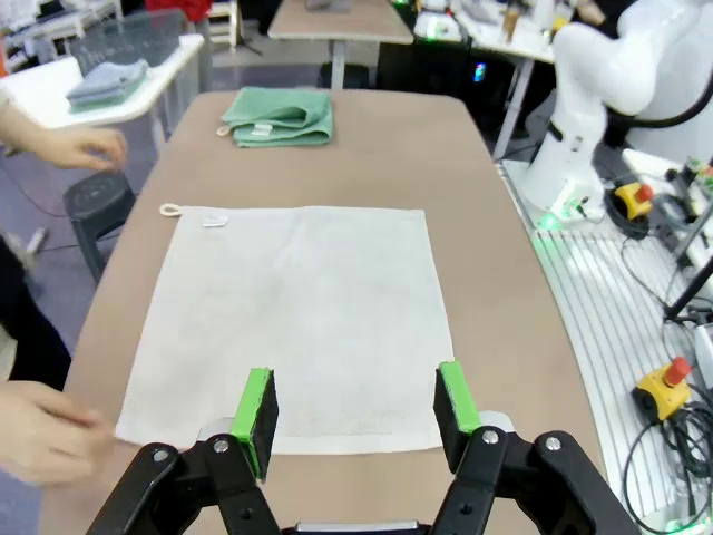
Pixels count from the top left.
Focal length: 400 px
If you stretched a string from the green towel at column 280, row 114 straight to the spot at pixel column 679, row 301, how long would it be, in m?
0.814 m
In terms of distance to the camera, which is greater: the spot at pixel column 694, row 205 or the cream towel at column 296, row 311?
the spot at pixel column 694, row 205
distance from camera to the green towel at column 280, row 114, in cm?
68.6 cm
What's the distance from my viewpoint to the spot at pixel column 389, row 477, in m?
0.344 m
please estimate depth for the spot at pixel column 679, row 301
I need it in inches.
22.5 in
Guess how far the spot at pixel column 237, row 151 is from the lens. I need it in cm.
65.7 cm
